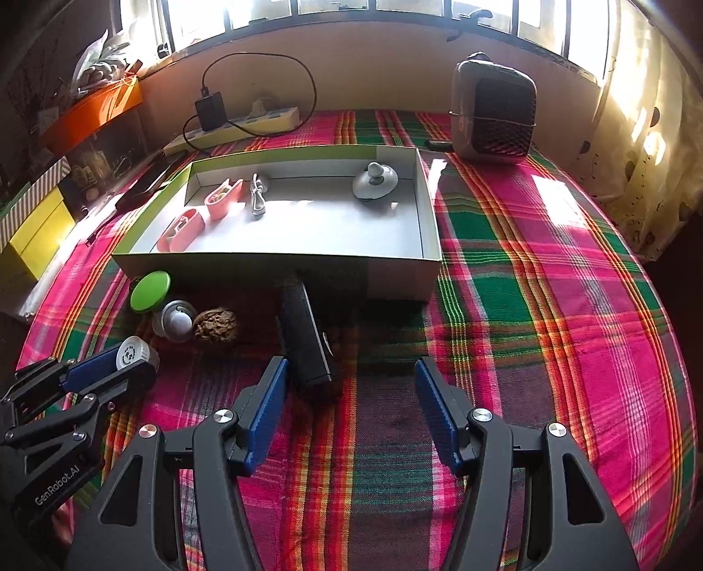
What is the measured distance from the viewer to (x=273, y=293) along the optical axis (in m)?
0.165

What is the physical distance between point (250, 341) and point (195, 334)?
33mm

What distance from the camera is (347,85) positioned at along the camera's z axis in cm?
40.2

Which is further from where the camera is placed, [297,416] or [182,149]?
[182,149]

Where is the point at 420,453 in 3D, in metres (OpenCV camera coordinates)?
(0.033, 0.074, 0.107)

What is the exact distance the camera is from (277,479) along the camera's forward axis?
0.102m

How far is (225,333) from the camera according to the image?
12.9 cm

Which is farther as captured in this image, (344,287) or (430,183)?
(430,183)

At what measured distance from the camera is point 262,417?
0.079 metres

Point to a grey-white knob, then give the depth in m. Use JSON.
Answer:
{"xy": [374, 182], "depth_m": 0.209}

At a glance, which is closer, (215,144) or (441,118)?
(215,144)

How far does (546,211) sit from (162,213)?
389 mm

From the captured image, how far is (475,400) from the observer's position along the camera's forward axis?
12.0 centimetres

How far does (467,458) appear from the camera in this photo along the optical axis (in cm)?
6.1

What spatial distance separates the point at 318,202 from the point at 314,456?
0.633 feet

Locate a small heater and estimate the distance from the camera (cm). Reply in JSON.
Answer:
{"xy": [494, 114], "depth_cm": 22.1}

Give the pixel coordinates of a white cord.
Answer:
[257,198]

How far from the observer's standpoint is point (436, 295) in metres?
0.161

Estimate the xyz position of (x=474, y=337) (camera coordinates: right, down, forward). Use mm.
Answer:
(71, 24, 141)

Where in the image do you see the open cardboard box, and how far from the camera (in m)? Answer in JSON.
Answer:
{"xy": [396, 272], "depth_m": 0.140}

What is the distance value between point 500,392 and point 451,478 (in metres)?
0.052
